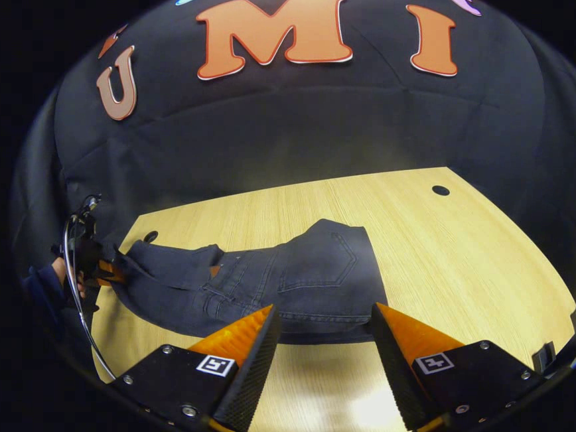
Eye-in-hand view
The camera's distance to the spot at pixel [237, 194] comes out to 65.8 cm.
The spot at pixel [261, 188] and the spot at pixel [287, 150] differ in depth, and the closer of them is the spot at pixel [287, 150].
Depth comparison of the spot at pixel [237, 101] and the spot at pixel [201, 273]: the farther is the spot at pixel [237, 101].
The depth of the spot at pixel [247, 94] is 42.3 cm.
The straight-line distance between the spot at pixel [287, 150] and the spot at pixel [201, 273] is 40.1 cm.
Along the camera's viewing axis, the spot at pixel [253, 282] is 34.0 cm out.
